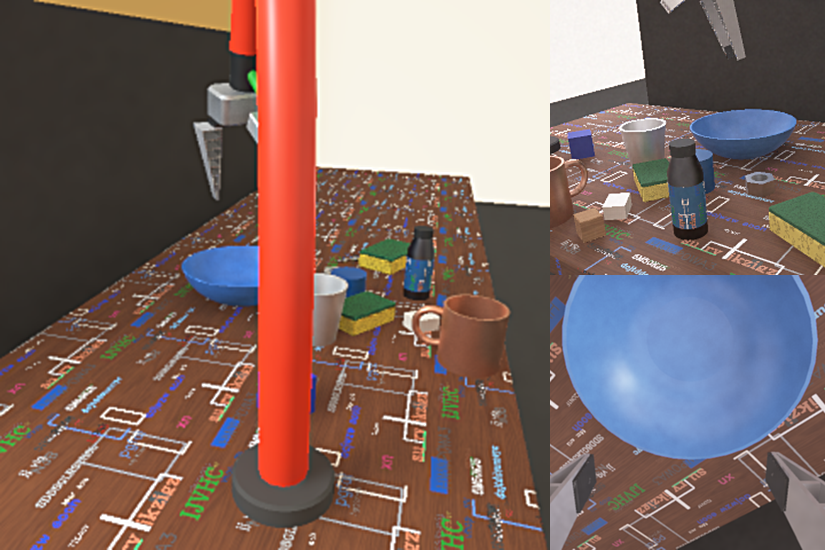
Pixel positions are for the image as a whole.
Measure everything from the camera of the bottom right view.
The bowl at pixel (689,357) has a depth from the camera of 27 cm.
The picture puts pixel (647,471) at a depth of 36 cm.
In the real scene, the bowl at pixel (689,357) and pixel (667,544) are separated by 30 cm, point to point.
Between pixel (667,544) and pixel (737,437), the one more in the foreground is pixel (737,437).
